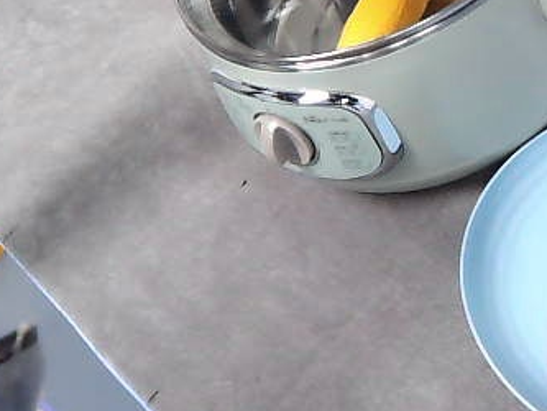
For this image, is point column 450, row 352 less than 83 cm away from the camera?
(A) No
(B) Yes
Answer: B
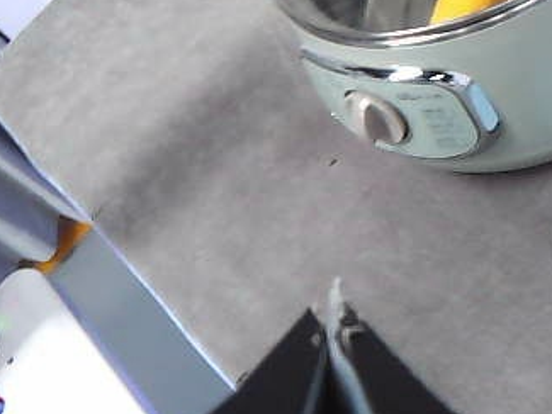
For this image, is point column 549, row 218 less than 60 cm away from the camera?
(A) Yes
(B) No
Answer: A
